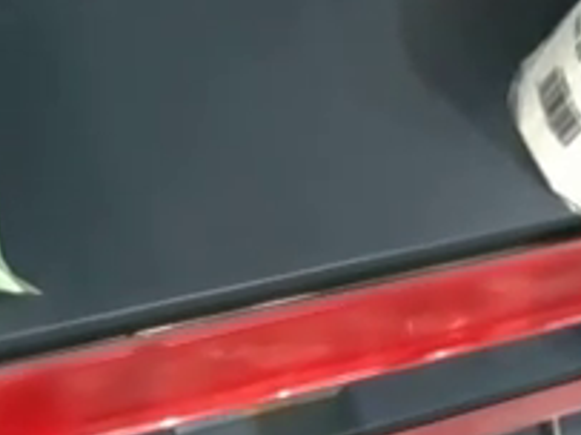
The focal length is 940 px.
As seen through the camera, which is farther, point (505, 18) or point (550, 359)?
point (550, 359)

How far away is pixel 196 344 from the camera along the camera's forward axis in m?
0.313

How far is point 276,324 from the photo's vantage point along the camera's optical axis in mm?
323

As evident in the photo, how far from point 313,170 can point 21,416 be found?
0.134 m

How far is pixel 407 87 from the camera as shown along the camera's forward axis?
0.374m

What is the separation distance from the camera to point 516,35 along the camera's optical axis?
39.7cm

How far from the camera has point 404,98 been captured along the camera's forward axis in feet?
1.218

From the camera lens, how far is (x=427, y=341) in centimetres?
35.5

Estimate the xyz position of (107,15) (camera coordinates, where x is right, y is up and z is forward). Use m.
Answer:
(-0.068, 0.074, 0.357)

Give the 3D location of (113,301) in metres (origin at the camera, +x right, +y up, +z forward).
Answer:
(-0.058, -0.028, 0.308)

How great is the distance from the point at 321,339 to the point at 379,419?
0.439m

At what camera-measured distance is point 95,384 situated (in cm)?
30.6

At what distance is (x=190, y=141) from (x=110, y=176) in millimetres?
32

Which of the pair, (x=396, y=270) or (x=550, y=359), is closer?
(x=396, y=270)

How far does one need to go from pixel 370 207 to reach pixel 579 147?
7.5 cm

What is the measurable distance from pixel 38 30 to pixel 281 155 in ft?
0.327

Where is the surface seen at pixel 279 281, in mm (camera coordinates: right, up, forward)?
(-4, -23, 326)

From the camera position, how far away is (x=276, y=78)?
14.23 inches

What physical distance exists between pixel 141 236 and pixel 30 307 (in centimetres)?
4.5

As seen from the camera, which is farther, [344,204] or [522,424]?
[522,424]

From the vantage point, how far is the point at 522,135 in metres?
0.374
